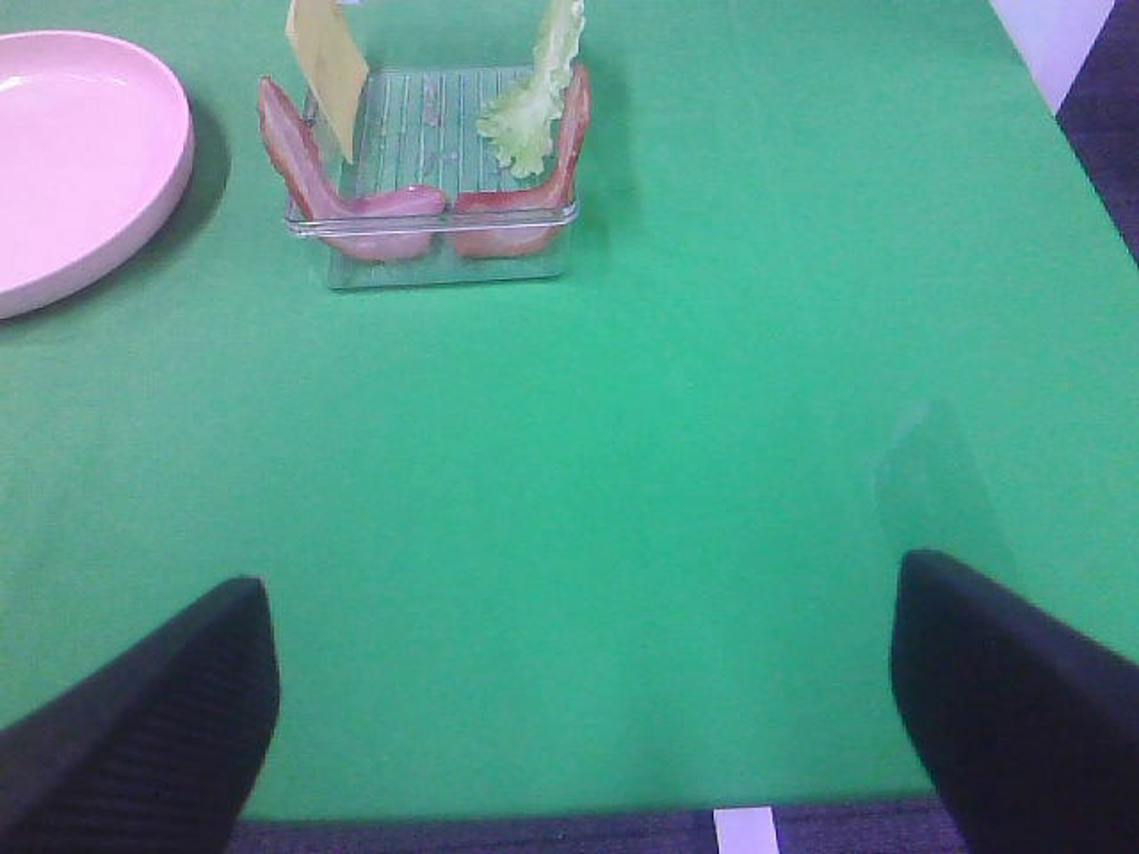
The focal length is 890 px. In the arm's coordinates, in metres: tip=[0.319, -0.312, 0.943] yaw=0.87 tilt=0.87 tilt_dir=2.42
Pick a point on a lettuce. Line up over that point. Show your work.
Lettuce: pixel (516, 120)
Going straight down, the gripper lands at: (535, 785)
Gap right in the picture ≈ -0.014 m
Gap up in the picture ≈ 0.343 m
Picture right, in the arm's axes = (cos(yaw), sin(yaw)) = (cos(0.87), sin(0.87)) = (0.645, 0.764)
Picture up, in the arm's axes = (-sin(yaw), cos(yaw)) = (-0.764, 0.645)
Move = gap right × picture right + gap up × picture up = -0.014 × (0.645, 0.764) + 0.343 × (-0.764, 0.645) = (-0.271, 0.211) m
New position = tip + move = (0.319, -0.312) + (-0.271, 0.211) = (0.048, -0.101) m
Distance to move = √((-0.271)² + 0.211²) = 0.343 m
Lined up already (within 0.02 m)? 0.343 ≥ 0.02, so no
